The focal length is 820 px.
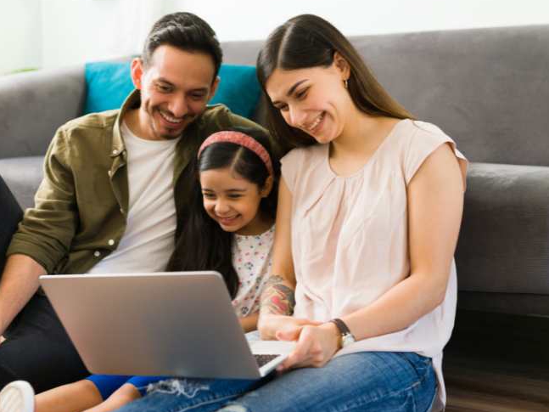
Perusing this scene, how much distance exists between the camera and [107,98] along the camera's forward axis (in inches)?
94.4

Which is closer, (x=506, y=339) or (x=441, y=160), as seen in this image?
(x=441, y=160)

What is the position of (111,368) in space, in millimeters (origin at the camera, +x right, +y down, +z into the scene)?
(-236, 234, 1173)

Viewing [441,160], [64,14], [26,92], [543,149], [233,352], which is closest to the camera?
[233,352]

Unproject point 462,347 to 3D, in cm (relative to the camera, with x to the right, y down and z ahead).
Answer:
(45, 34, 200)

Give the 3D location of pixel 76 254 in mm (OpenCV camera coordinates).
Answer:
(-367, 90, 1501)

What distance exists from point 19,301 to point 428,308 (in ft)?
2.24

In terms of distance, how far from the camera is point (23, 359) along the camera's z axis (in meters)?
1.31

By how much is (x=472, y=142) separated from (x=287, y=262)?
2.91 ft

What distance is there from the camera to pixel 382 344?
3.81 feet

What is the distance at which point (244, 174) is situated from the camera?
4.68 ft

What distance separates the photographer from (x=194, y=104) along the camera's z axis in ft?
4.89

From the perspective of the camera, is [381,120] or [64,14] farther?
[64,14]

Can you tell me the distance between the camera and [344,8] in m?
2.49

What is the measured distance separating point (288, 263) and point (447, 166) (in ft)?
1.03

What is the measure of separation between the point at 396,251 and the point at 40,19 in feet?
7.81

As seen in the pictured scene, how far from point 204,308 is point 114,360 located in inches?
9.4

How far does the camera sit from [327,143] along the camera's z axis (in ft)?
4.51

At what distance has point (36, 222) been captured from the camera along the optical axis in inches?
56.8

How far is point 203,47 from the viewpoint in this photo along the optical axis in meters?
1.47

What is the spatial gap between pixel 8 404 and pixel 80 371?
31cm

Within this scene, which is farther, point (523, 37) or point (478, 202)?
point (523, 37)

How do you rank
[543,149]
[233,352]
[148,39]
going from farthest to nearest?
[543,149]
[148,39]
[233,352]
